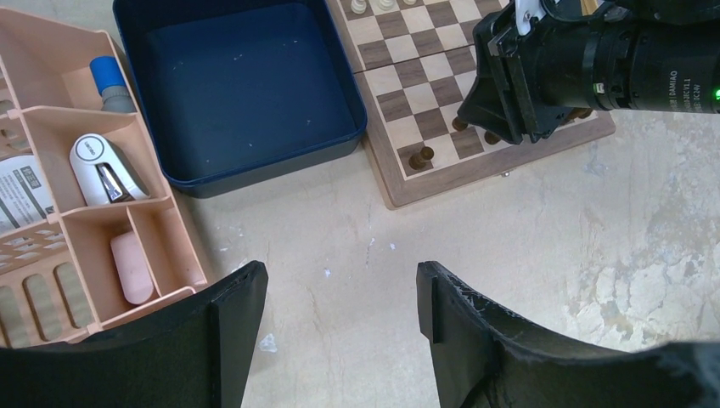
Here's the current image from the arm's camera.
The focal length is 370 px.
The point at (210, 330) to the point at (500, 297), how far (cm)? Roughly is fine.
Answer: Approx. 35 cm.
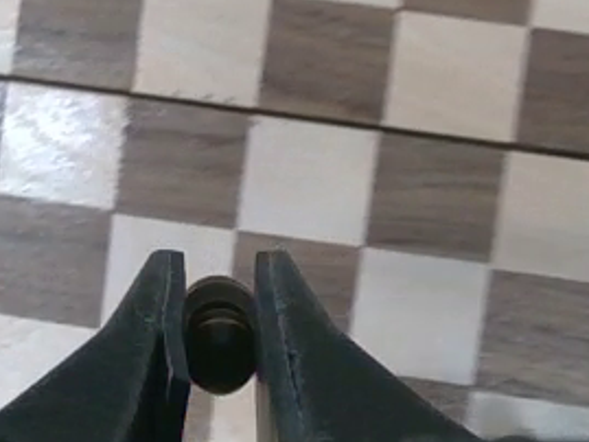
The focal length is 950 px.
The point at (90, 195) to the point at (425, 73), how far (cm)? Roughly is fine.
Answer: Approx. 9 cm.
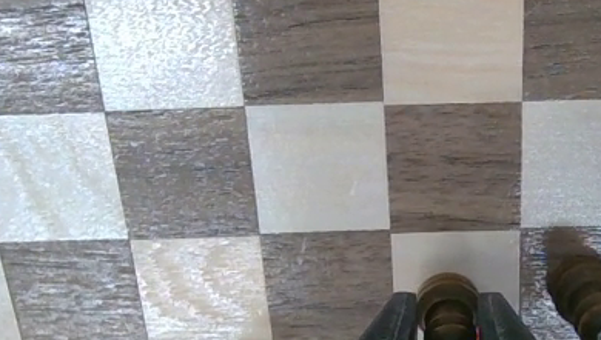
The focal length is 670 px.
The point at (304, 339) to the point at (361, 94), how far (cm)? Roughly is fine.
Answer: Approx. 6 cm.
